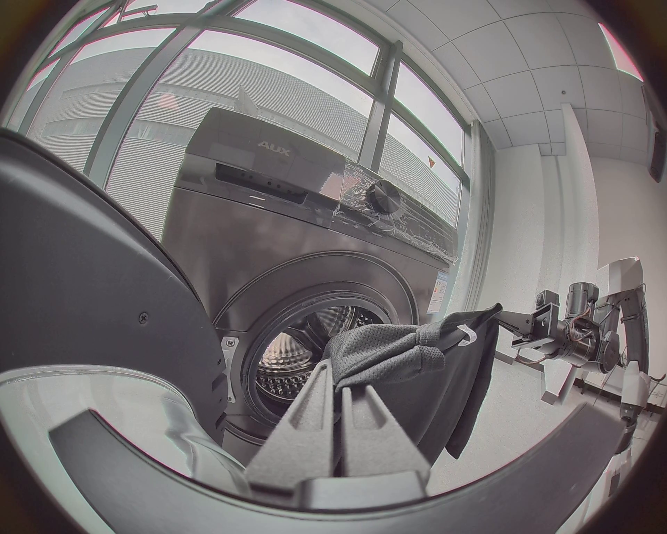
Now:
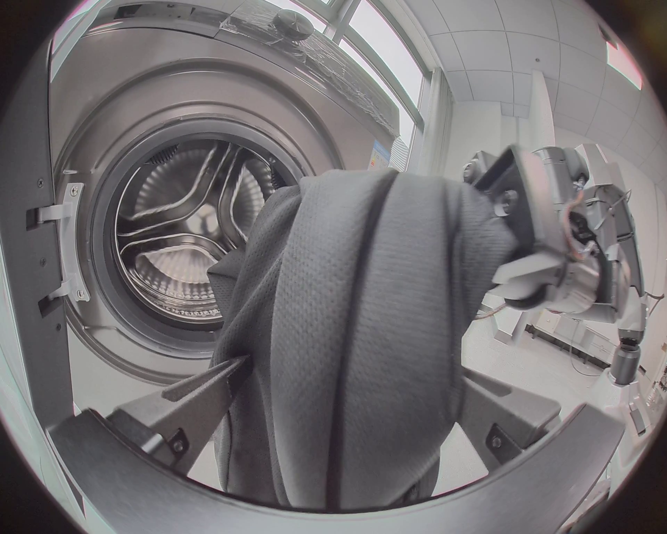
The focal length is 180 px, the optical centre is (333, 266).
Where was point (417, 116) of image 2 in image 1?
[462, 174]
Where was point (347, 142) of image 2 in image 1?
[418, 284]
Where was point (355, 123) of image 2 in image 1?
[425, 267]
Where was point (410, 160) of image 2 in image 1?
[459, 220]
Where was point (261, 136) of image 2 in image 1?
[365, 302]
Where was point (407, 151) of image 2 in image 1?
[455, 211]
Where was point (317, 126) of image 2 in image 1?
[400, 281]
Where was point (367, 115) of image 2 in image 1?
[434, 256]
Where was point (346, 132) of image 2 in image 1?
[418, 277]
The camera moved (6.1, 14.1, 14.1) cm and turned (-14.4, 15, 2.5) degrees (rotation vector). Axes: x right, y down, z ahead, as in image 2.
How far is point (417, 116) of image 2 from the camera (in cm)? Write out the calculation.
Match in image 1: (462, 174)
Lens distortion: too large to triangulate
Depth ≈ 156.5 cm
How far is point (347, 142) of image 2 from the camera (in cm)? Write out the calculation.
Match in image 1: (418, 284)
Lens distortion: too large to triangulate
Depth ≈ 26.1 cm
